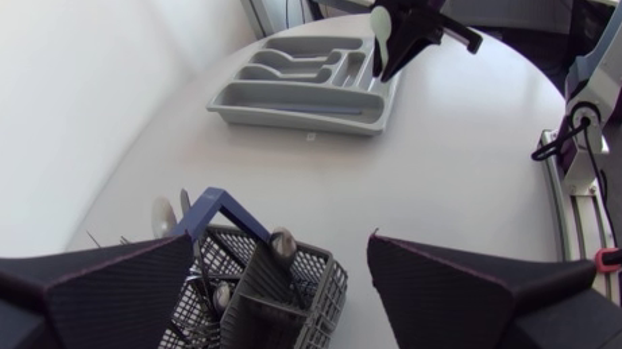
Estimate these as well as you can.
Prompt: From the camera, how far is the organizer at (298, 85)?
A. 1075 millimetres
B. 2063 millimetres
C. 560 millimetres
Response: C

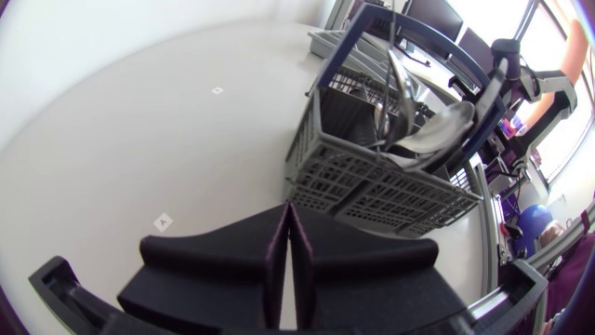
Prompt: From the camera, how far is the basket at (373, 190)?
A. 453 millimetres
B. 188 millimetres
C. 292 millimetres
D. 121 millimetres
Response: B

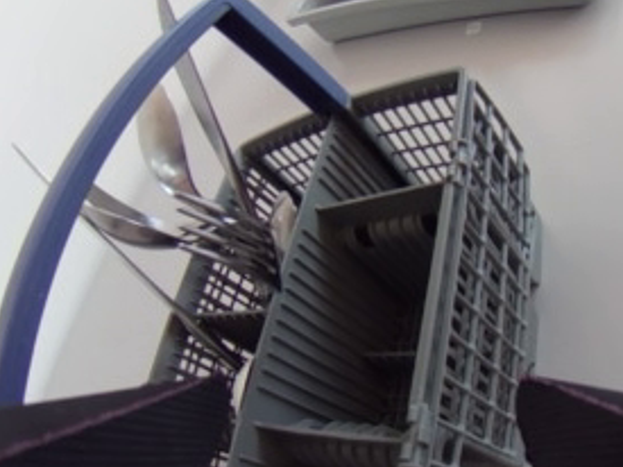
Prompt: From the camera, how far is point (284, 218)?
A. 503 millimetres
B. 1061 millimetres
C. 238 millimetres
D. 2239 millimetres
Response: C

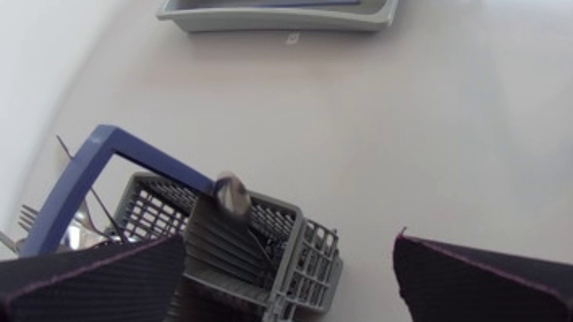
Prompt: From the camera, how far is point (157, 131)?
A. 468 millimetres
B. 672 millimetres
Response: A

